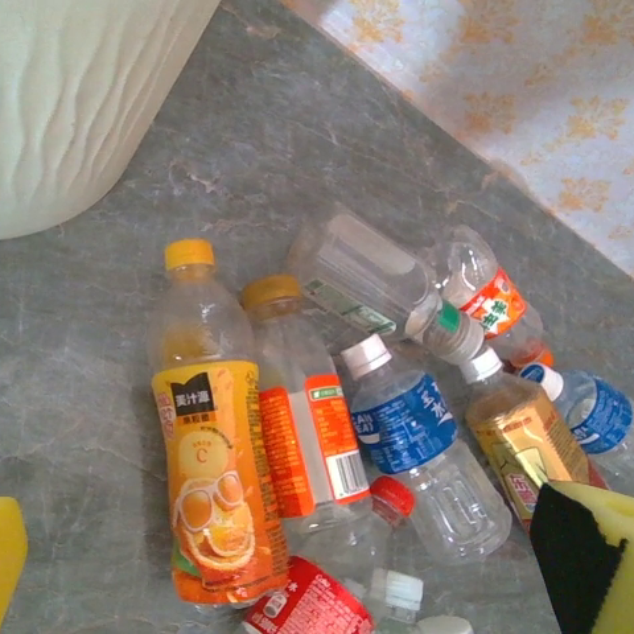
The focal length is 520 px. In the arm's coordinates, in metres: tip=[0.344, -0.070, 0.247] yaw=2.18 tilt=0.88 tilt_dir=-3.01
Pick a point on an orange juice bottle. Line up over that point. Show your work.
Orange juice bottle: pixel (230, 551)
Spot straight below the gripper: (77, 491)
Offset right in the image ≈ 0.068 m
Offset up in the image ≈ -0.029 m
Image right, in the arm's axes = (cos(yaw), sin(yaw)) = (cos(2.18), sin(2.18)) = (-0.572, 0.820)
Image up, in the arm's axes = (-sin(yaw), cos(yaw)) = (-0.820, -0.572)
Move = offset right × image right + offset up × image up = 0.068 × (-0.572, 0.820) + (-0.029) × (-0.820, -0.572) = (-0.015, 0.072) m
New position = tip + move = (0.344, -0.070) + (-0.015, 0.072) = (0.329, 0.002) m
Distance to move = √((-0.015)² + 0.072²) = 0.074 m
Lined up already (within 0.02 m)? 0.074 ≥ 0.02, so no
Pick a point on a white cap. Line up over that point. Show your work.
White cap: pixel (369, 355)
Spot straight below the gripper: (77, 491)
Offset right in the image ≈ 0.176 m
Offset up in the image ≈ 0.087 m
Image right, in the arm's axes = (cos(yaw), sin(yaw)) = (cos(2.18), sin(2.18)) = (-0.572, 0.820)
Image up, in the arm's axes = (-sin(yaw), cos(yaw)) = (-0.820, -0.572)
Move = offset right × image right + offset up × image up = 0.176 × (-0.572, 0.820) + 0.087 × (-0.820, -0.572) = (-0.172, 0.095) m
New position = tip + move = (0.344, -0.070) + (-0.172, 0.095) = (0.172, 0.025) m
Distance to move = √((-0.172)² + 0.095²) = 0.196 m
Lined up already (within 0.02 m)? 0.196 ≥ 0.02, so no
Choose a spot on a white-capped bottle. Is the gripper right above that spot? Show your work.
White-capped bottle: pixel (403, 422)
Spot straight below the gripper: (77, 491)
Offset right in the image ≈ 0.189 m
Offset up in the image ≈ 0.041 m
Image right, in the arm's axes = (cos(yaw), sin(yaw)) = (cos(2.18), sin(2.18)) = (-0.572, 0.820)
Image up, in the arm's axes = (-sin(yaw), cos(yaw)) = (-0.820, -0.572)
Move = offset right × image right + offset up × image up = 0.189 × (-0.572, 0.820) + 0.041 × (-0.820, -0.572) = (-0.142, 0.132) m
New position = tip + move = (0.344, -0.070) + (-0.142, 0.132) = (0.202, 0.062) m
Distance to move = √((-0.142)² + 0.132²) = 0.194 m
Lined up (within 0.02 m)? 0.194 ≥ 0.02, so no
